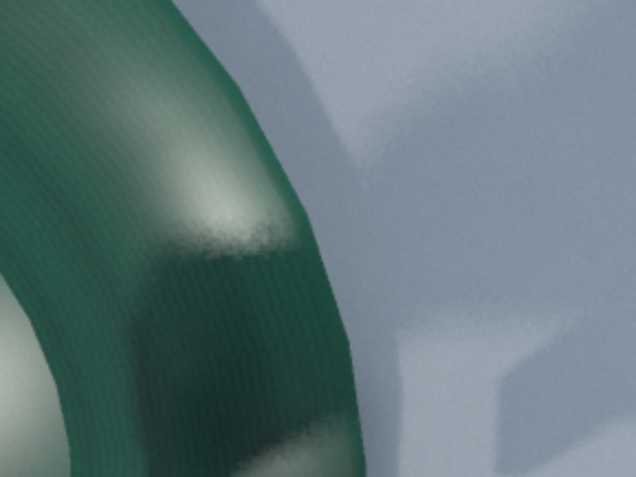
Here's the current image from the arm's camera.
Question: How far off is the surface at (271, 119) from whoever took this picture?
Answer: The surface at (271, 119) appears at a camera distance of 0.163 meters.

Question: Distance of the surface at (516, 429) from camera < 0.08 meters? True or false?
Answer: False

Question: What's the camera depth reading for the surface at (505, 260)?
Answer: The estimated depth of the surface at (505, 260) from the camera is 0.168 meters.

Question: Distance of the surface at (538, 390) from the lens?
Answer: In camera coordinates, the surface at (538, 390) has a depth of 0.173 meters.

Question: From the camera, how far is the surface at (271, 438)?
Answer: The depth of the surface at (271, 438) is 0.156 meters.

